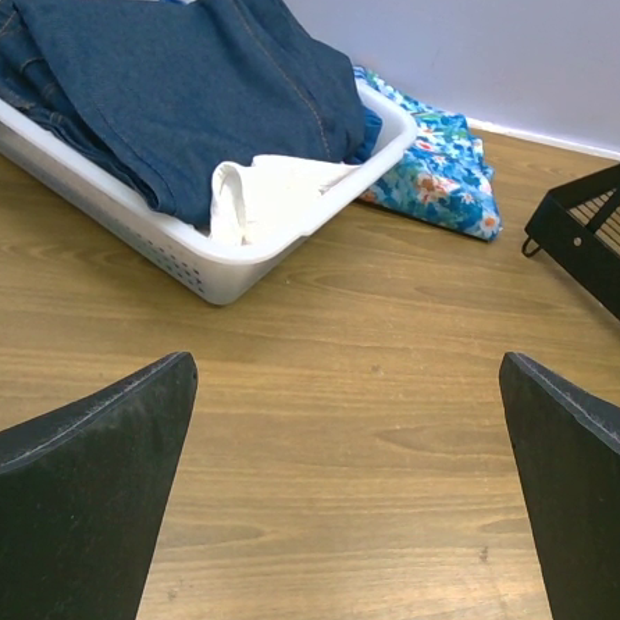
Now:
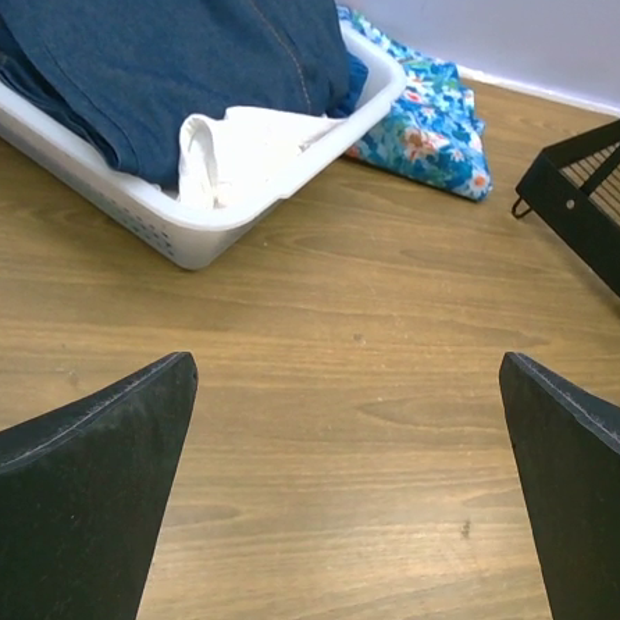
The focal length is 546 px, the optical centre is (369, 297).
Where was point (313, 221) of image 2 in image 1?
[332, 261]
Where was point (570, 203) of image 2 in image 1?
[577, 240]
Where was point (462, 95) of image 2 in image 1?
[471, 143]
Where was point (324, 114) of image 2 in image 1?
[342, 161]
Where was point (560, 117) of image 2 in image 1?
[566, 162]
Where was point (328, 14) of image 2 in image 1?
[345, 73]
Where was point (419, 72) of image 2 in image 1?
[430, 124]
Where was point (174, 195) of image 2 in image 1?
[206, 233]
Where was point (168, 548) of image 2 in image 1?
[195, 565]
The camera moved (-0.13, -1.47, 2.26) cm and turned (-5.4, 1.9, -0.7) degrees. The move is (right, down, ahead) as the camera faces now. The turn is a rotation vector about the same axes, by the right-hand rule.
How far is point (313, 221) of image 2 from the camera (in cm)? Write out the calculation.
Same point in image 1: (332, 261)
Lens distortion: small
Corrected for the turn = (332, 261) rotated by (5.4, -1.9, 0.7) degrees = (314, 208)
Disparity in y = 208 - 221 = -13 px
Pixels from centre = 208 - 297 = -89 px
Depth = (focal length * move down - pixels from centre * move ahead) / disparity = (546 * (-1.47) - (-89) * 2.26) / (-13) = (-802.62 - (-201.14)) / (-13) = -601.48 / (-13) = 46.3 cm
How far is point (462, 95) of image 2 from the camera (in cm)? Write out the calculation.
Same point in image 1: (471, 143)
Lens distortion: small
Corrected for the turn = (471, 143) rotated by (5.4, -1.9, 0.7) degrees = (458, 88)
Disparity in y = 88 - 95 = -7 px, too small to triangulate
Depth ~ 60.1 cm
